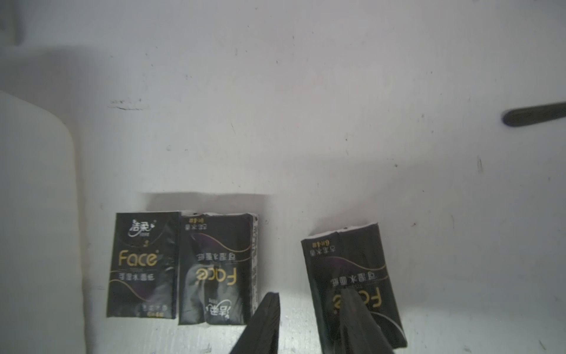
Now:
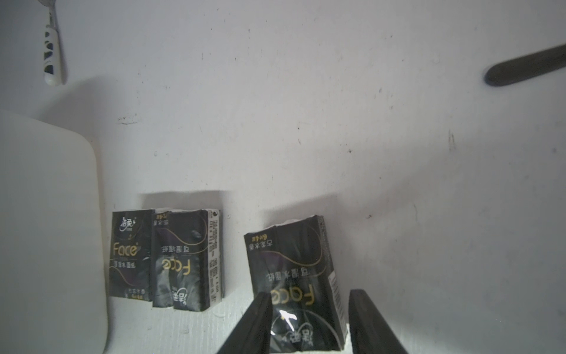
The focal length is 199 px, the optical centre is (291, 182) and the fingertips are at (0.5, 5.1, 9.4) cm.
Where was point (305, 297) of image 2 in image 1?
[372, 300]
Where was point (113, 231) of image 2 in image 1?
[118, 236]
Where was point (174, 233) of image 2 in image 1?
[215, 239]
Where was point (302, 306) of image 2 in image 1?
[370, 309]
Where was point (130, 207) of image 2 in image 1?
[131, 208]
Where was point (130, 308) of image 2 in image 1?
[122, 331]
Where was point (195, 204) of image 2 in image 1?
[224, 208]
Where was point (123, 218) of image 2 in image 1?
[133, 220]
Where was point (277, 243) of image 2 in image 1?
[340, 249]
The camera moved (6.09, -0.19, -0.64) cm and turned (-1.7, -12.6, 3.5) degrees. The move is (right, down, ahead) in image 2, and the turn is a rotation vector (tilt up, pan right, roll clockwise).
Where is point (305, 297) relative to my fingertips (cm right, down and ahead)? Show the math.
In image 1: (372, 300)
Lens distortion: small
With the camera's turn undone = (372, 300) rotated by (1.7, 12.6, -3.5) degrees = (435, 300)
Disparity in x = 435 - 305 = 130 px
Pixels from centre = 435 - 291 = 144 px
Depth = (focal length × move right - pixels from centre × move ahead) / disparity = (199 × 6.09 - 144 × (-0.64)) / 130 = (1211.91 - (-92.16)) / 130 = 1304.07 / 130 = 10.0 cm
Right of the camera ≈ 0.7 cm
Down from the camera ≈ 5.4 cm
From the fingertips = (right, down, depth) - fingertips = (0.7, 5.4, 10.0) - (0.5, 5.1, 9.4) = (0.2, 0.3, 0.6) cm
Would closing now pinch that exact spot? yes
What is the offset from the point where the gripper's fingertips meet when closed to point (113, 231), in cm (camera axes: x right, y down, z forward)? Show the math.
In image 1: (118, 236)
Lens distortion: small
With the camera's turn undone = (118, 236) rotated by (1.7, 12.6, -3.5) degrees = (187, 230)
Disparity in x = 187 - 113 = 74 px
Pixels from centre = 187 - 291 = -104 px
Depth = (focal length × move right - pixels from centre × move ahead) / disparity = (199 × 6.09 - (-104) × (-0.64)) / 74 = (1211.91 - 66.56) / 74 = 1145.35 / 74 = 15.5 cm
Right of the camera ≈ -14.0 cm
Down from the camera ≈ 3.5 cm
From the fingertips = (right, down, depth) - fingertips = (-14.0, 3.5, 15.5) - (0.5, 5.1, 9.4) = (-14.5, -1.6, 6.1) cm
Would closing now pinch that exact spot? no
